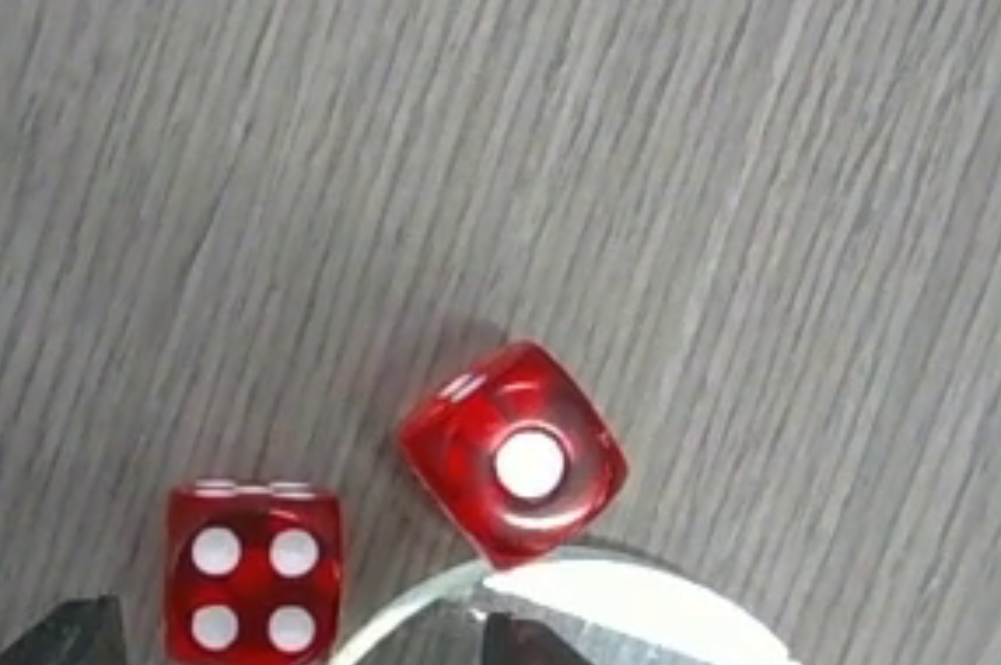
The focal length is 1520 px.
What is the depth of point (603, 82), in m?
0.162
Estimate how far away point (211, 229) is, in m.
0.161
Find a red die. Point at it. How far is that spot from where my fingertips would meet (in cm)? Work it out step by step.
Where the fingertips would meet: pixel (289, 638), depth ≈ 14.9 cm
Red die: pixel (253, 533), depth ≈ 14.7 cm
Forward = object depth - fingertip depth = 14.7 - 14.9 = -0.2 cm
Right of the fingertips ≈ -0.3 cm
Down from the fingertips ≈ -1.0 cm
Straight-line distance = √(forward² + right² + down²) = √((-0.2)² + (-0.3)² + (-1.0)²) = 1.1 cm
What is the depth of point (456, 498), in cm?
15.1
